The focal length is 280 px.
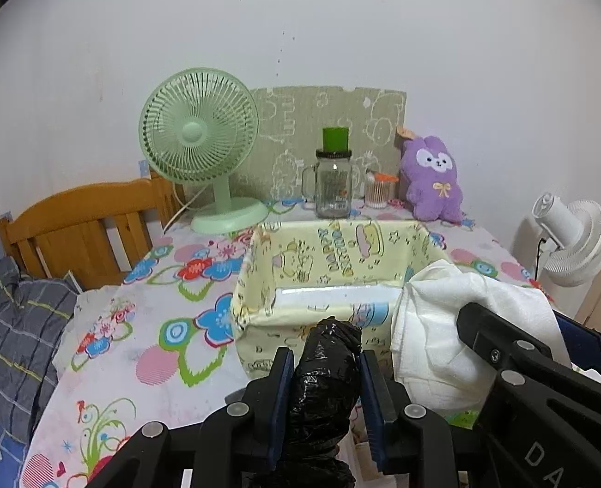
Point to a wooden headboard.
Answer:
(71, 233)

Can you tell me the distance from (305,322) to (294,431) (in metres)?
0.109

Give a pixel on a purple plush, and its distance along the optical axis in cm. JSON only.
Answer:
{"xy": [434, 177], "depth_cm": 55.7}

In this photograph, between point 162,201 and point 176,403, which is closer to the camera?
point 176,403

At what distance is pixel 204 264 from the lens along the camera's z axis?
0.448 m

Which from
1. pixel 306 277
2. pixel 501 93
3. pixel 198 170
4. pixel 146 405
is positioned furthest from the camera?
pixel 501 93

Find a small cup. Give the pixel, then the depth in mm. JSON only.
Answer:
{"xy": [378, 189], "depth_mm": 612}

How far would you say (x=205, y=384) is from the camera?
0.244 m

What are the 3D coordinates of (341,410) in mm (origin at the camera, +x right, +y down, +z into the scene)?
(14, 59, 89)

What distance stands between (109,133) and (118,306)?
536mm

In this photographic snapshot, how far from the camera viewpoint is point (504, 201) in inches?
27.29

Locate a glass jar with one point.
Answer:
(333, 187)

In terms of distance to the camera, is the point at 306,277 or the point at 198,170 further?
the point at 198,170

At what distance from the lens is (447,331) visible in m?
0.105

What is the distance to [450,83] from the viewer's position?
56.0 centimetres

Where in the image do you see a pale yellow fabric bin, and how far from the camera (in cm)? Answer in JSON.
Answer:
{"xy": [334, 256], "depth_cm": 33.5}

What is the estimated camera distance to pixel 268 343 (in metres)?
0.205

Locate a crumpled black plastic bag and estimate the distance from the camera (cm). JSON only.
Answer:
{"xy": [320, 394], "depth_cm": 9.0}

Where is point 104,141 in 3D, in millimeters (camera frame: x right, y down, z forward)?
(-544, -305, 617)

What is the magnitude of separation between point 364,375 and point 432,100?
2.324 feet

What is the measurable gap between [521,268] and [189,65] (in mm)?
830

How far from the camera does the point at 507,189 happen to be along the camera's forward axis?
2.215 ft

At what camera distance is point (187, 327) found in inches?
12.43
